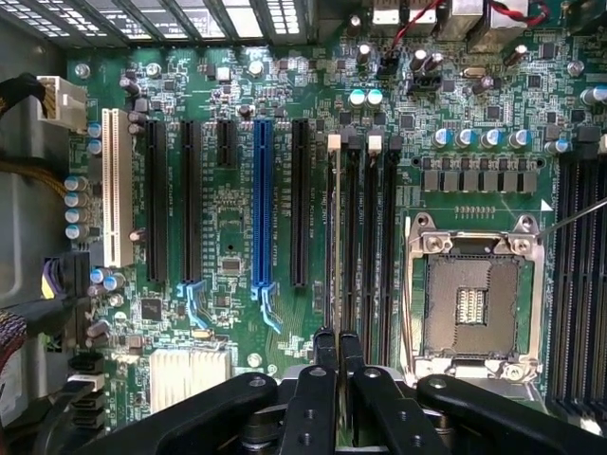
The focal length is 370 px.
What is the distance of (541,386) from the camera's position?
8.11 inches

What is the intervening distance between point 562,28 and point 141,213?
24.9cm

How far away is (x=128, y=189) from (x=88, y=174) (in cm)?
2.6

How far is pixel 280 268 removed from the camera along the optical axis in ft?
0.69

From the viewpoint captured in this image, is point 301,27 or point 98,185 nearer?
point 301,27

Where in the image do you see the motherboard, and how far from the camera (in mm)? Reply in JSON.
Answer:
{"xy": [229, 209], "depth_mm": 211}

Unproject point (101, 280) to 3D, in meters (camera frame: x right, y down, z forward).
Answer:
(-0.114, 0.027, 0.209)

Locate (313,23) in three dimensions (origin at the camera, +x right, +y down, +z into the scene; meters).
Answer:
(0.005, -0.103, 0.184)

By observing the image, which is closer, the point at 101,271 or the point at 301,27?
the point at 301,27

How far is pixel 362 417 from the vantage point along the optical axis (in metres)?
0.10

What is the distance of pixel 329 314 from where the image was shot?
0.21 meters

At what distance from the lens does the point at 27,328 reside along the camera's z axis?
0.15 meters

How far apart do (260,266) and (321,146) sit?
74 millimetres

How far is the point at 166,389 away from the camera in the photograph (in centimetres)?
21.1

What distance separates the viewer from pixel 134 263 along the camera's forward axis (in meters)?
0.21

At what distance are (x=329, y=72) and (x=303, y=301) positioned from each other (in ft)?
0.42

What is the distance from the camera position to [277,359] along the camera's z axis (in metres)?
0.21

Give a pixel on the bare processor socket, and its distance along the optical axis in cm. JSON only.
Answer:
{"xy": [471, 298], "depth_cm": 20.4}
